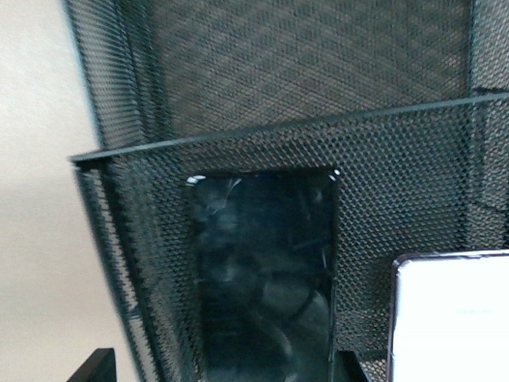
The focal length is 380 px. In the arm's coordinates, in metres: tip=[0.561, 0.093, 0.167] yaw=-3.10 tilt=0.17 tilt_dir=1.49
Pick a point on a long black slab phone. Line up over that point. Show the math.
Long black slab phone: at (265, 319)
Spot straight below the gripper: (233, 318)
Error right in the picture ≈ 0.016 m
Error up in the picture ≈ -0.001 m
Picture right, in the arm's axes = (cos(yaw), sin(yaw)) = (cos(-3.10), sin(-3.10)) = (-0.999, -0.042)
Picture up, in the arm's axes = (-sin(yaw), cos(yaw)) = (0.042, -0.999)
Move = error right * picture right + error up * picture up = 0.016 * (-0.999, -0.042) + (-0.001) * (0.042, -0.999) = (-0.016, 0.000) m
New position = tip + move = (0.561, 0.093) + (-0.016, 0.000) = (0.545, 0.093) m
Distance to move = sqrt((-0.016)^2 + 0.000^2) = 0.016 m
Lined up before moving (within 0.02 m)? 0.016 < 0.02, so yes
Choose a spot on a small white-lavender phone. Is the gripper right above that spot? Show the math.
Small white-lavender phone: at (468, 323)
Spot straight below the gripper: (233, 318)
Error right in the picture ≈ 0.121 m
Error up in the picture ≈ 0.000 m
Picture right, in the arm's axes = (cos(yaw), sin(yaw)) = (cos(-3.10), sin(-3.10)) = (-0.999, -0.042)
Picture up, in the arm's axes = (-sin(yaw), cos(yaw)) = (0.042, -0.999)
Move = error right * picture right + error up * picture up = 0.121 * (-0.999, -0.042) + 0.000 * (0.042, -0.999) = (-0.121, -0.005) m
New position = tip + move = (0.561, 0.093) + (-0.121, -0.005) = (0.440, 0.088) m
Distance to move = sqrt((-0.121)^2 + (-0.005)^2) = 0.121 m
Lined up (within 0.02 m)? 0.121 >= 0.02, so no
